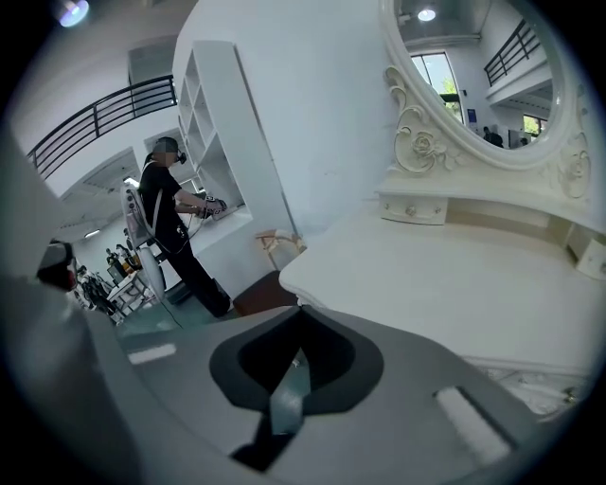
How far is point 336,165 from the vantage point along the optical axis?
0.59 meters

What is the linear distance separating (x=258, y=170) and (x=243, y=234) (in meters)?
0.40

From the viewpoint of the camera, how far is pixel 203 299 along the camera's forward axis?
1059 mm

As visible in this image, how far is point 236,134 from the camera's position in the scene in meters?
0.65

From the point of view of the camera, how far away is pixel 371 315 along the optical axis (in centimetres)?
19.0

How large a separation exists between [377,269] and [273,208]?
774 millimetres

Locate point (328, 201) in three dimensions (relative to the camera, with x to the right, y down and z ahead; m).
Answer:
(0.131, -0.205, 0.735)

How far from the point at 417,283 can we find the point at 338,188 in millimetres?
552

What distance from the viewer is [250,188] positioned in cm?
77.5

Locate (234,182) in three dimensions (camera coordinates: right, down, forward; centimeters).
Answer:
(-74.5, -62.5, 140.4)

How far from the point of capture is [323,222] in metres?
0.84

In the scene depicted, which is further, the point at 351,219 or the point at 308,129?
the point at 308,129

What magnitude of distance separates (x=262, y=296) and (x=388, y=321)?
2.411 ft

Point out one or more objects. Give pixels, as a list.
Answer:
- tabletop (454, 285)

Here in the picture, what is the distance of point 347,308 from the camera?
8.43 inches

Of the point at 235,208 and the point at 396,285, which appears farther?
the point at 235,208

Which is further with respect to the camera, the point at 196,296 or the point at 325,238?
the point at 196,296

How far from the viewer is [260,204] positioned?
0.84 m
